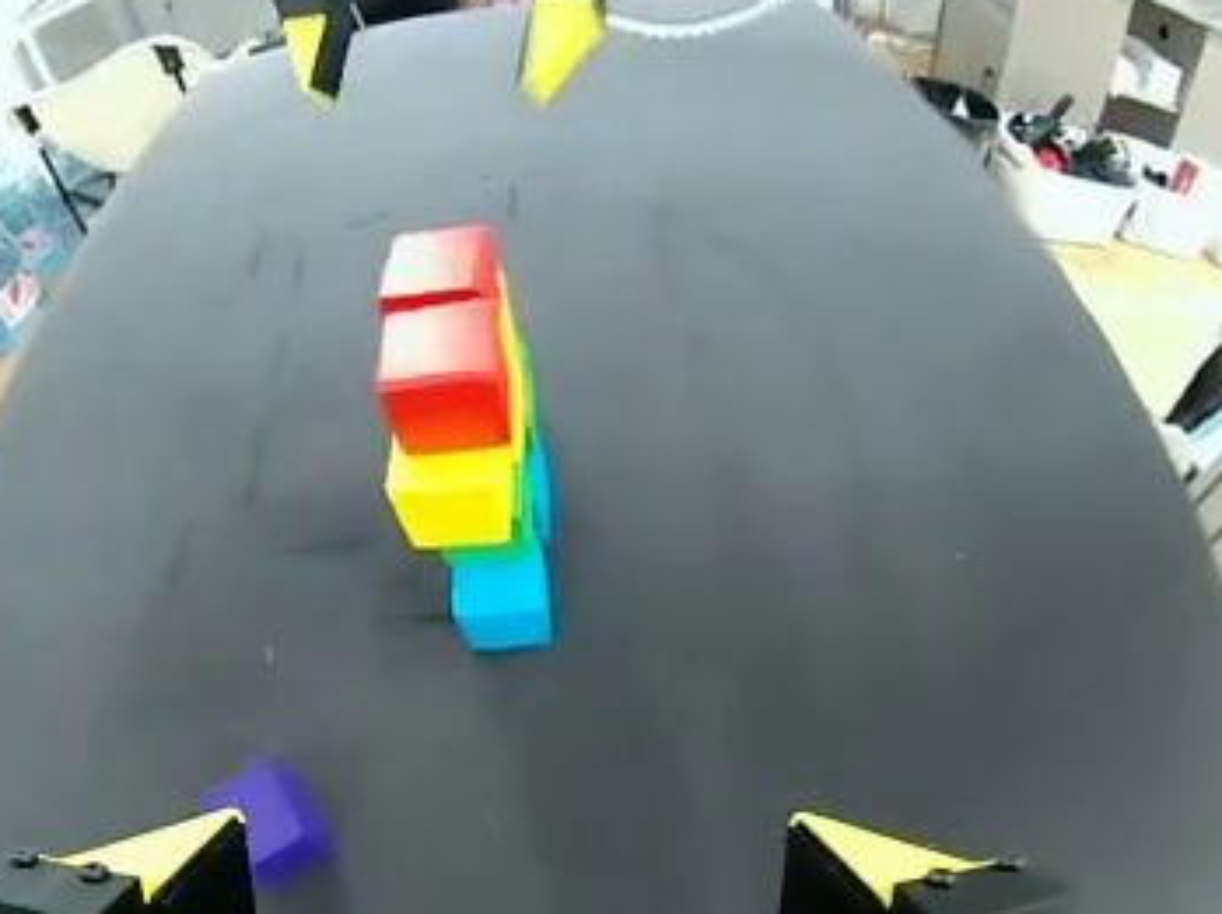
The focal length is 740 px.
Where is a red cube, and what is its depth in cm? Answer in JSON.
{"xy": [446, 362], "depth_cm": 18.4}
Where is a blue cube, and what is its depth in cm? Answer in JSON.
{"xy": [498, 593], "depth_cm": 24.7}
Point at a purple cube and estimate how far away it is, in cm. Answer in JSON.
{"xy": [288, 838], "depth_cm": 21.6}
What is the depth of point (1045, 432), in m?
0.285
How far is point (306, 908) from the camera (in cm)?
23.0
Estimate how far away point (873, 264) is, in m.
0.351
